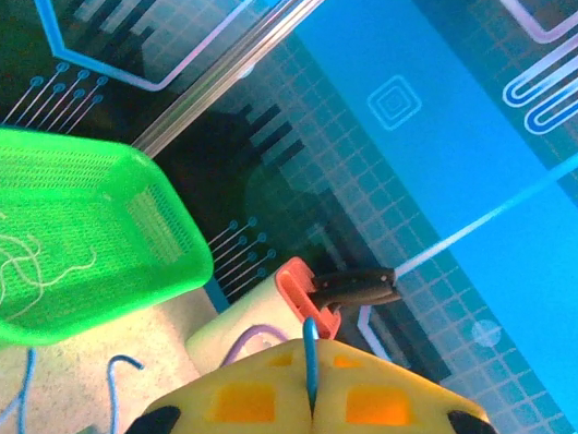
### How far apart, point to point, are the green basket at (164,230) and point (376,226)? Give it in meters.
Around 0.365 meters

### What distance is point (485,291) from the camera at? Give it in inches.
Around 26.2 inches

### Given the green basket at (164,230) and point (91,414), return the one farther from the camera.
The green basket at (164,230)

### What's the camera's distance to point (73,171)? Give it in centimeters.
Around 64.2 centimeters

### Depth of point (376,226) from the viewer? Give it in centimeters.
Around 73.7 centimeters

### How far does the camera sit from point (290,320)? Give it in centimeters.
Around 59.9 centimeters

